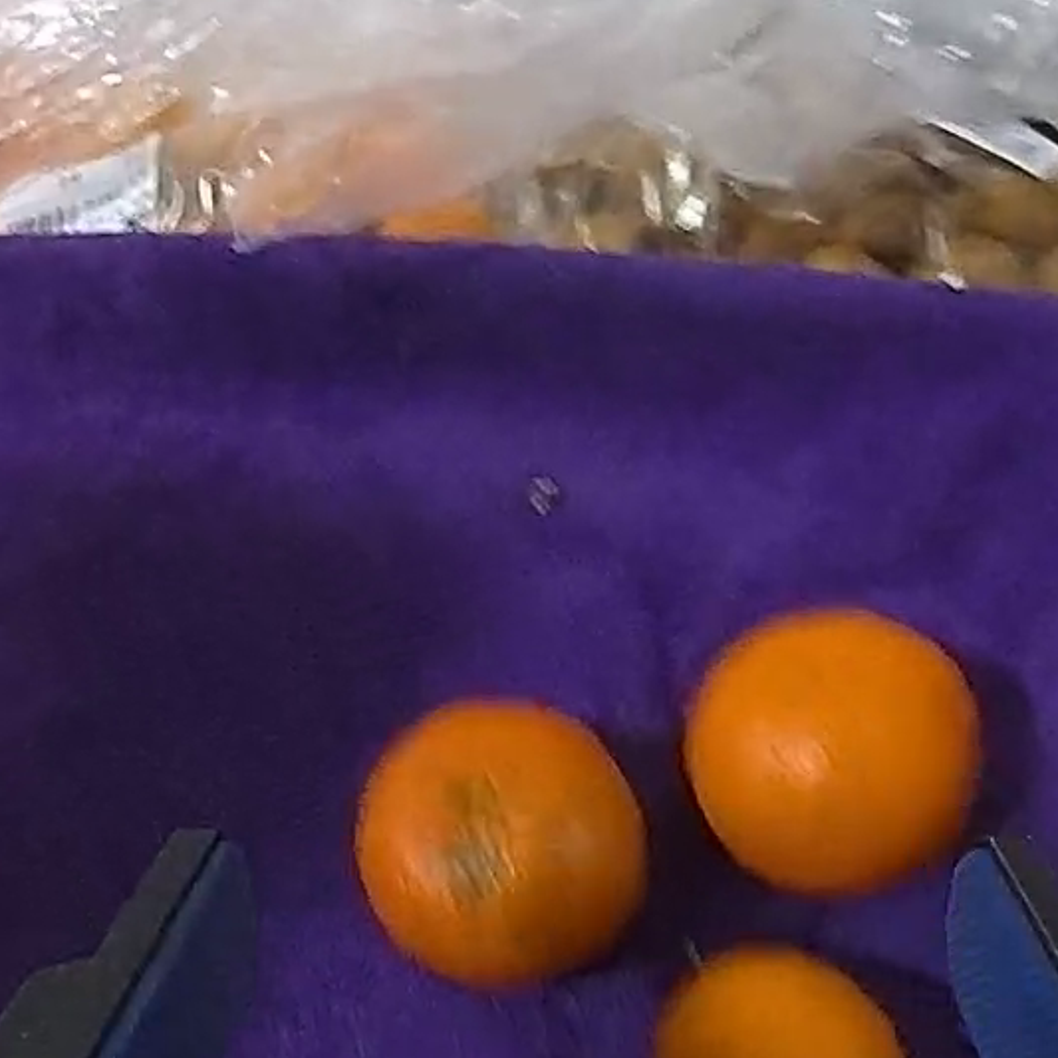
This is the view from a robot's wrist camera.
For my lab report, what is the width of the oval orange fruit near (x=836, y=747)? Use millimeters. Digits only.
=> 42
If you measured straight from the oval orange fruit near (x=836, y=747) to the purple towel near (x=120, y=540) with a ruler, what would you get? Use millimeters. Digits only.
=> 155
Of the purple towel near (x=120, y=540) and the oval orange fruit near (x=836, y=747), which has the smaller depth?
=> oval orange fruit
